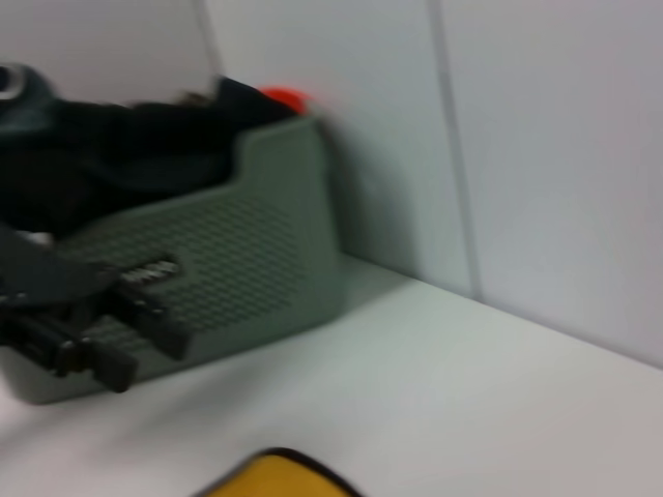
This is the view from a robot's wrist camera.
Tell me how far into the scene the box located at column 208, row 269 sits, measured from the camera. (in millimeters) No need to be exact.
about 543 millimeters
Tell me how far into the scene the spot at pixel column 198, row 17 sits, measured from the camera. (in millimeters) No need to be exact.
about 771 millimeters
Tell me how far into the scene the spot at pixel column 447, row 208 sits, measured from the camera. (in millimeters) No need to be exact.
about 575 millimeters
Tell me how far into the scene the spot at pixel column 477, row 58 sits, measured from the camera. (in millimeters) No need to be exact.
about 469 millimeters
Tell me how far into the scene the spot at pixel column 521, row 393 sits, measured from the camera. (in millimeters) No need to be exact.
about 459 millimeters
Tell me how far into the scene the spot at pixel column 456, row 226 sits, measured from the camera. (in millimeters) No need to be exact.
about 575 millimeters
